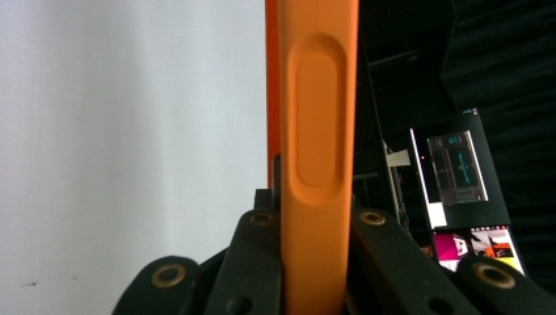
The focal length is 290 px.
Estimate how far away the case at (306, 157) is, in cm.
5.3
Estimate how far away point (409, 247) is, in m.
0.06
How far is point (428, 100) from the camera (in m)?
1.62
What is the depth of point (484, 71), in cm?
180.9
